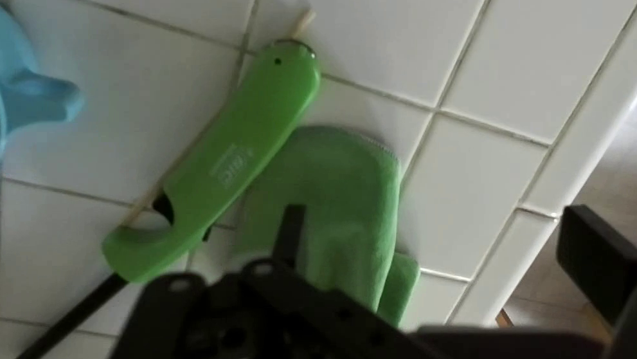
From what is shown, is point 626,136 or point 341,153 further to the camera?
point 626,136

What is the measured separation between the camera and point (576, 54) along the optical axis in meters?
0.251

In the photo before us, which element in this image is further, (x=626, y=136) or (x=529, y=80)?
(x=626, y=136)

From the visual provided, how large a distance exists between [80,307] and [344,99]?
0.214m

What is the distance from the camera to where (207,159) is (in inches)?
10.07

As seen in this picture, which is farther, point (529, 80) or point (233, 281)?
point (529, 80)

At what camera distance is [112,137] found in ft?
0.878

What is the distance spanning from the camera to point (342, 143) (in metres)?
0.263

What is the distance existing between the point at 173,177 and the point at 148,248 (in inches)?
1.90

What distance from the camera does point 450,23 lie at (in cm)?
24.1

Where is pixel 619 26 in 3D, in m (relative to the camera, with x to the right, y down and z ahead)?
(0.162, -0.082, 0.243)

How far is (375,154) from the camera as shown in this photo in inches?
10.26

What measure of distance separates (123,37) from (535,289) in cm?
164.1

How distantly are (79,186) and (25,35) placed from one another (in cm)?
8.6

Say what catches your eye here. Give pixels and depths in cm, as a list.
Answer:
- green lighter (223, 161): 25.4 cm
- cloth (346, 193): 26.1 cm

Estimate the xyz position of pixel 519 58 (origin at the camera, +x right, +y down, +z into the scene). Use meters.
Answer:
(0.110, -0.066, 0.251)

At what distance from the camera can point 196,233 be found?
0.898 ft

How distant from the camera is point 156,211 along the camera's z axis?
28.9cm
